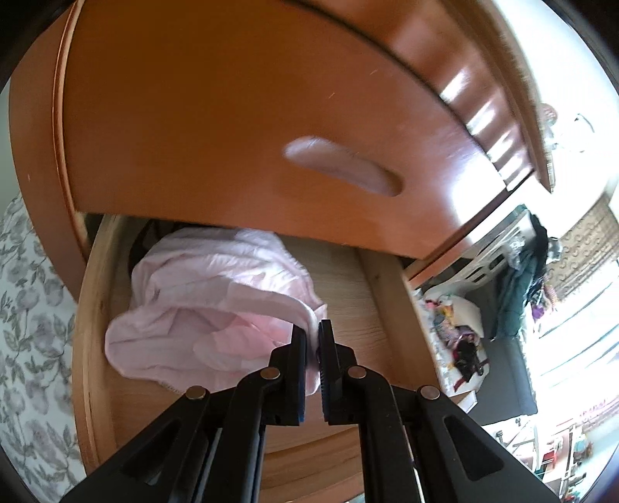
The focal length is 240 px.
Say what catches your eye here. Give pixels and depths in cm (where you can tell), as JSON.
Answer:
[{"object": "open wooden drawer", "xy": [93, 310]}, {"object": "closed drawer", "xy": [232, 116], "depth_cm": 10.2}]

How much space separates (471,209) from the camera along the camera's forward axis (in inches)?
8.70

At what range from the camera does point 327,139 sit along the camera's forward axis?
0.128 metres

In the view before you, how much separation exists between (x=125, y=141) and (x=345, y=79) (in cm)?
12.4

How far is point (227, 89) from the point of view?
3.45 inches

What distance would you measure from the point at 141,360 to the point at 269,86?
7.86 inches

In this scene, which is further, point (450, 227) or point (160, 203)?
point (450, 227)

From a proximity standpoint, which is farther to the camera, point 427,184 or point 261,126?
point 427,184

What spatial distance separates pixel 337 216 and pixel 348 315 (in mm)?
162

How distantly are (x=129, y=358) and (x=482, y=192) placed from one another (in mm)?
367

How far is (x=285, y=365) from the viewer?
0.274 ft

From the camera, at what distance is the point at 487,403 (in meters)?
0.718

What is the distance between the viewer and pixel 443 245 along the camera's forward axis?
277 mm

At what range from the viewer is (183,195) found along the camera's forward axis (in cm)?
13.5

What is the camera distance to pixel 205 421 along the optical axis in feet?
0.179

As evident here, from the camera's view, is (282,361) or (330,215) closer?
(282,361)

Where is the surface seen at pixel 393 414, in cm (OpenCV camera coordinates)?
(2.4, 4.1, 5.4)

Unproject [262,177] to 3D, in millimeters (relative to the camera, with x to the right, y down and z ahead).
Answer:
(-29, -56, 141)
